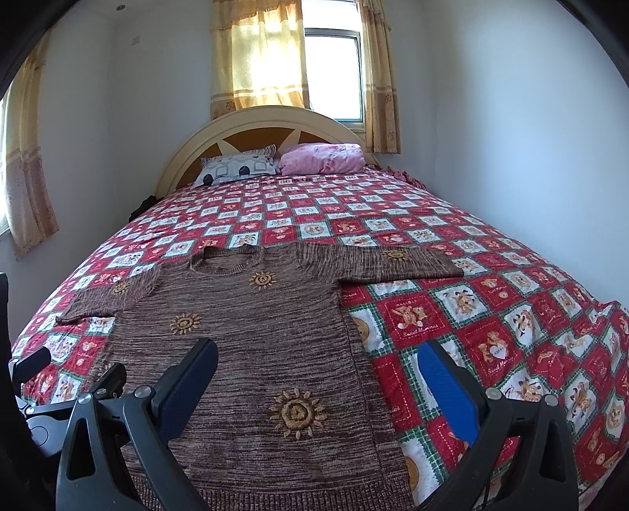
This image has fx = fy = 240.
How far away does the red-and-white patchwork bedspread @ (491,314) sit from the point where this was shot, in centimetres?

29.4 cm

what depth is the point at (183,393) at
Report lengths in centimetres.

7.1 cm

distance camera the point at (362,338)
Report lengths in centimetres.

28.9 cm

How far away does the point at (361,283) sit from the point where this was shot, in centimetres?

39.3 cm

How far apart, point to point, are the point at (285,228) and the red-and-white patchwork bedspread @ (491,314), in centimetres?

52.0 cm

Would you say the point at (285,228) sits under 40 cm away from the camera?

Nope

